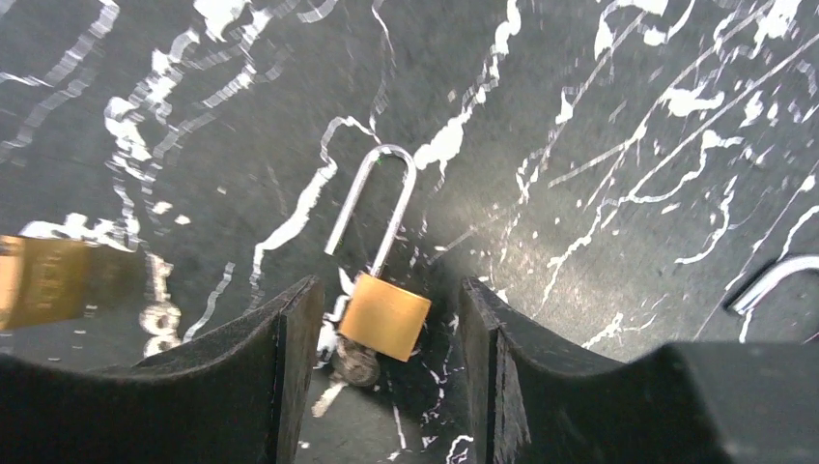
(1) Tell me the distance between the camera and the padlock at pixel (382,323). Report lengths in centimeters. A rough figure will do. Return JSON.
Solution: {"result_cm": 16}
